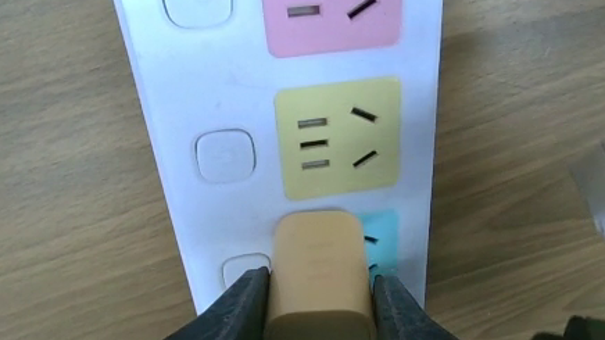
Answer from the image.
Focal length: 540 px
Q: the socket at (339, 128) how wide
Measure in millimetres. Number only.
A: 32
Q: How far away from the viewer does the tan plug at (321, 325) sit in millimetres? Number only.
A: 130
